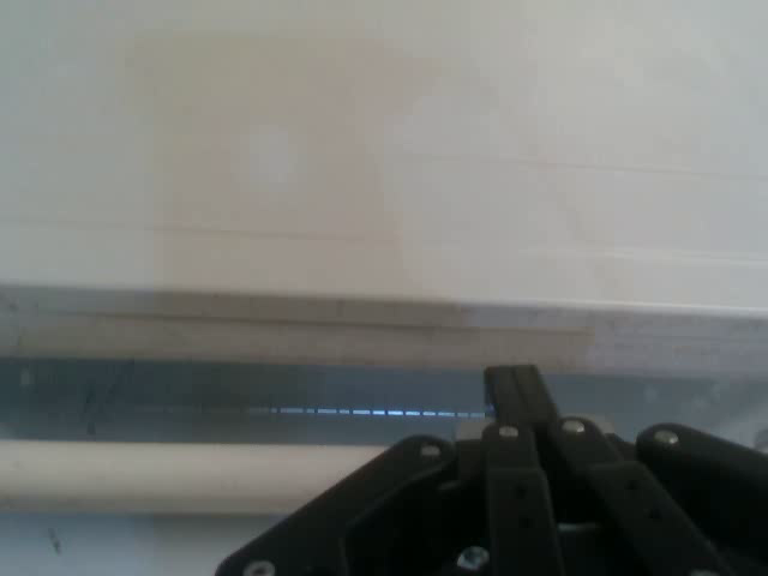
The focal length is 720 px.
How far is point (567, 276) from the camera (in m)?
0.23
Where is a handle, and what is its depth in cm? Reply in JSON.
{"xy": [145, 477], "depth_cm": 19.8}
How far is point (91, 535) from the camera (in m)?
0.46
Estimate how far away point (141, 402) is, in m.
0.49
